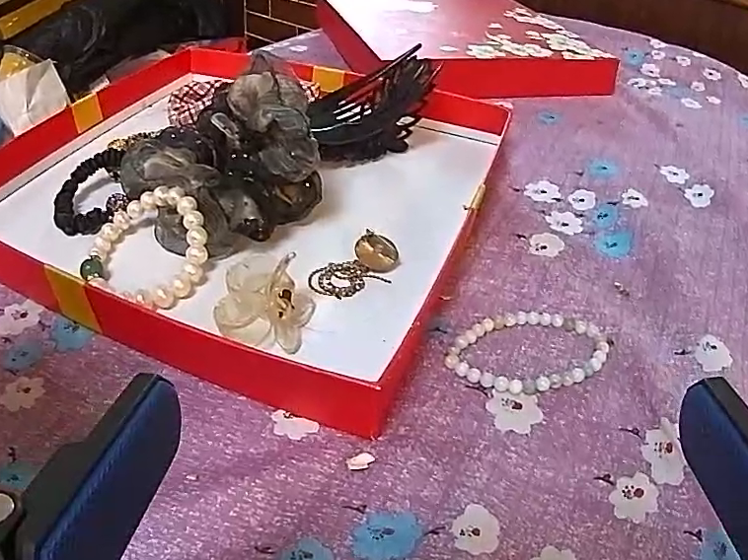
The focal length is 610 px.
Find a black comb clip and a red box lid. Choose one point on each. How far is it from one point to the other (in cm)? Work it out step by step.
Black comb clip: pixel (377, 107), depth ≈ 36.7 cm
Red box lid: pixel (470, 43), depth ≈ 51.6 cm
Gap in the image plane ≈ 10.6 cm
Depth gap = 51.6 - 36.7 = 14.9 cm
Distance = sqrt(gap in the image plane^2 + depth gap^2) = sqrt(10.6^2 + 14.9^2) = 18.3 cm
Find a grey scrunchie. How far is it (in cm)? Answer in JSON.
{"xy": [235, 156], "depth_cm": 29.4}
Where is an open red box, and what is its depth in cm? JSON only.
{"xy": [243, 364], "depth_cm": 20.3}
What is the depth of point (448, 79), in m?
0.485
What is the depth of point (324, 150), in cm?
34.6
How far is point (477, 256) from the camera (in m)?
0.308
